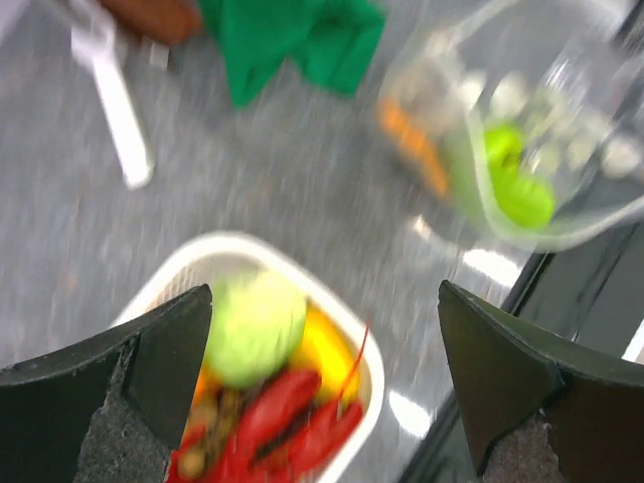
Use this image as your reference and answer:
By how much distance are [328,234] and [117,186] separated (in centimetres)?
26.2

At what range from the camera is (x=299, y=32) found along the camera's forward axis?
44.3 centimetres

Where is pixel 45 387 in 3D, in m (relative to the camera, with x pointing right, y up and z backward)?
(-0.045, -0.023, -0.062)

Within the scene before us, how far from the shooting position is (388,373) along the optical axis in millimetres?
435

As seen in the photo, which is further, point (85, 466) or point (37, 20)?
point (37, 20)

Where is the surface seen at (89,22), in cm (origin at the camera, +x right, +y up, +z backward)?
(-25.9, 23.9, -42.3)

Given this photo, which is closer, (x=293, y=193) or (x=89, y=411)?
(x=89, y=411)

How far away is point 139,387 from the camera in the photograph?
9.2 cm

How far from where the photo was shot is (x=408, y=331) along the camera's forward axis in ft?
1.44

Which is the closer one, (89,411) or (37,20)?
(89,411)

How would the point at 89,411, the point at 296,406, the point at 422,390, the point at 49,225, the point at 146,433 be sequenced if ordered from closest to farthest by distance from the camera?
the point at 89,411 < the point at 146,433 < the point at 296,406 < the point at 422,390 < the point at 49,225

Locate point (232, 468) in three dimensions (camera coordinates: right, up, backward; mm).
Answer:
(-75, -179, -311)

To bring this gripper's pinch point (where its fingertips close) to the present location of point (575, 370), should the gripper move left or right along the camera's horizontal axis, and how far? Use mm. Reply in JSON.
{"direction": "right", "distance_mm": 46}

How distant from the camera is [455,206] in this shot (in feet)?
1.47

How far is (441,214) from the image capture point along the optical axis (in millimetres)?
449

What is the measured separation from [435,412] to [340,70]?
1.314ft

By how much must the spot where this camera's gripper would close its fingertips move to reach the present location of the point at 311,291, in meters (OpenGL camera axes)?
(-0.013, -0.025, -0.211)

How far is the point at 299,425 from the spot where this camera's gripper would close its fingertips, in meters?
0.22

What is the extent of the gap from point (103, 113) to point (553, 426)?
1.817 feet

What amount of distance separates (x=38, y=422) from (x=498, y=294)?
445 millimetres

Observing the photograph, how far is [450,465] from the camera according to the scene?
418mm

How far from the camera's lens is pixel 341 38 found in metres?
0.46

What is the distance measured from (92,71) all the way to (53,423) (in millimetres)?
549

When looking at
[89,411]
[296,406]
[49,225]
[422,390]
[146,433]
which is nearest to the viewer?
[89,411]

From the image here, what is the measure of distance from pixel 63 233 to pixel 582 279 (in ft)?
1.98

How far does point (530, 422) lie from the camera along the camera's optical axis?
0.267 feet

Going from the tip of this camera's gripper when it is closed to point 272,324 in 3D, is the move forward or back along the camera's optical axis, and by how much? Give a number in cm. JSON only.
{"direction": "forward", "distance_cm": 16.0}
